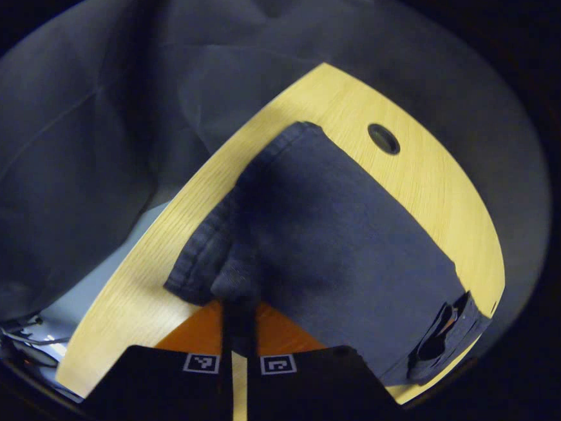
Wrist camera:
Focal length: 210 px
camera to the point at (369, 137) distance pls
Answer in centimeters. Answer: 19.7 centimeters or so.
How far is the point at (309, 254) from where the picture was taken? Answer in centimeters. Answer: About 14.1 centimeters from the camera.
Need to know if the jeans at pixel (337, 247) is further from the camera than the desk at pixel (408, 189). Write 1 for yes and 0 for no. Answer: 0
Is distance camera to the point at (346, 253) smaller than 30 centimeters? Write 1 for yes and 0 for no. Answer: 1
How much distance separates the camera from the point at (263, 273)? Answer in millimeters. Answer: Roughly 132 millimeters.
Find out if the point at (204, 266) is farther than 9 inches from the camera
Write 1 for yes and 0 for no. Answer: 0
